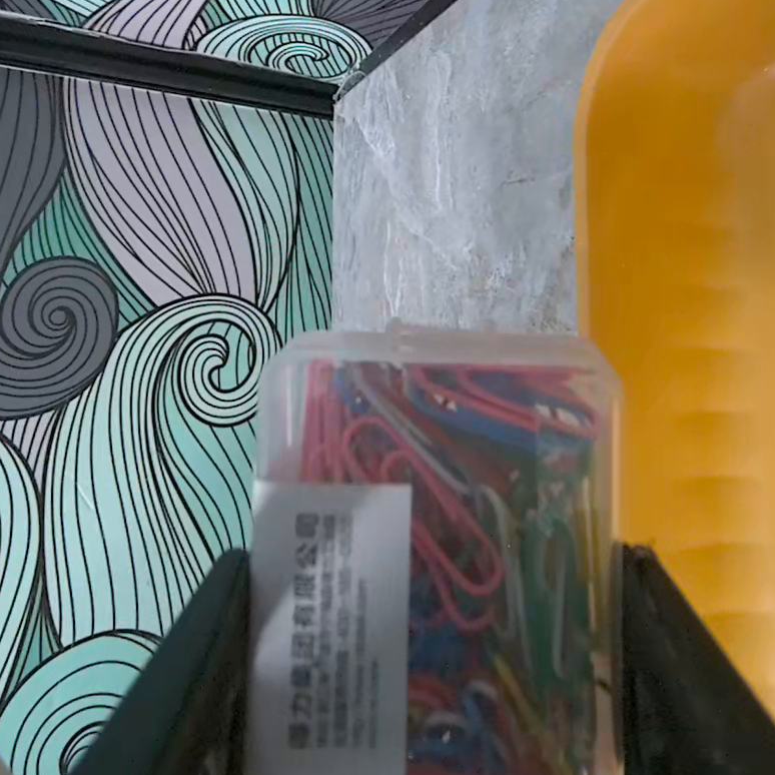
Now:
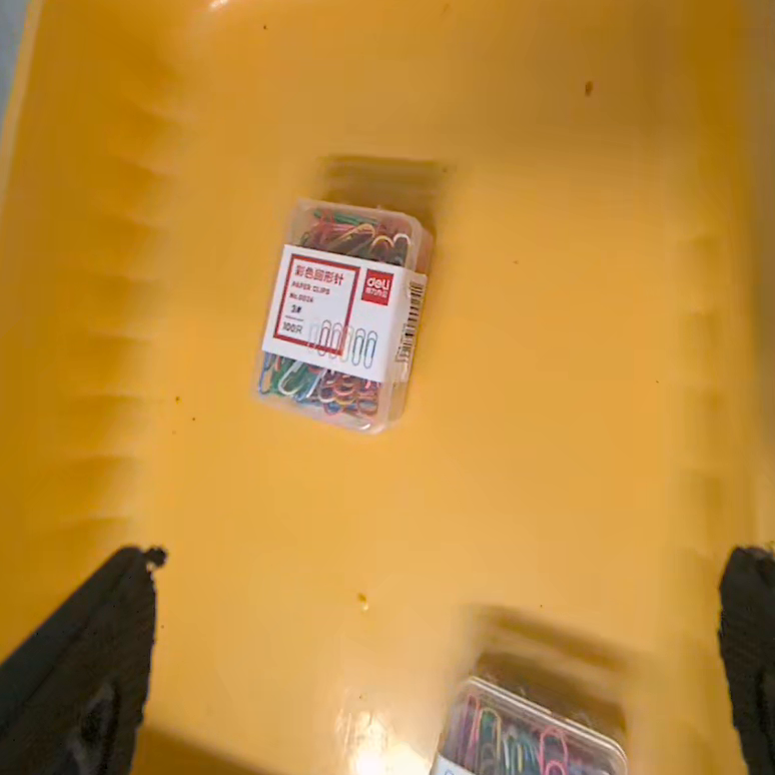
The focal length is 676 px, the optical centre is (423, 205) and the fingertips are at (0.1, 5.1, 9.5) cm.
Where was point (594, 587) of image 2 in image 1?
out of view
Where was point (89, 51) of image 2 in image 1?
[634, 173]
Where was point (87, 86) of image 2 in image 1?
[636, 216]
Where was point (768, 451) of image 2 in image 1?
out of view
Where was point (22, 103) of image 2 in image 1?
[586, 228]
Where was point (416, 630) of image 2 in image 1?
out of view
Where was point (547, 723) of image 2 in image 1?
out of view
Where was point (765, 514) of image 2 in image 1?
out of view
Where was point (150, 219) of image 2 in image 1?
[721, 339]
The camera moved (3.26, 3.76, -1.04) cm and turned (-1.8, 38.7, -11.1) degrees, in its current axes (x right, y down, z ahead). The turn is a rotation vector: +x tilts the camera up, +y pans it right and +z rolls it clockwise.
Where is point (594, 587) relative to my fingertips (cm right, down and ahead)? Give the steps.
Match in image 1: out of view, so can't triangulate
Depth by eye ≈ 21.1 cm
Right of the camera ≈ 5.3 cm
Down from the camera ≈ 11.1 cm
From the fingertips = (right, down, depth) − fingertips = (5.3, 11.1, 21.1) − (0.1, 5.1, 9.5) = (5.2, 6.0, 11.6) cm
Between the fingers? no
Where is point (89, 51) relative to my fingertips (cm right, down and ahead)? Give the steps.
Match in image 1: (634, 173)
Lens distortion: small, but non-square pixels can throw off triangulation
Depth by eye ≈ 27.2 cm
Right of the camera ≈ -13.5 cm
Down from the camera ≈ -5.8 cm
From the fingertips = (right, down, depth) − fingertips = (-13.5, -5.8, 27.2) − (0.1, 5.1, 9.5) = (-13.6, -10.9, 17.7) cm
Between the fingers? no
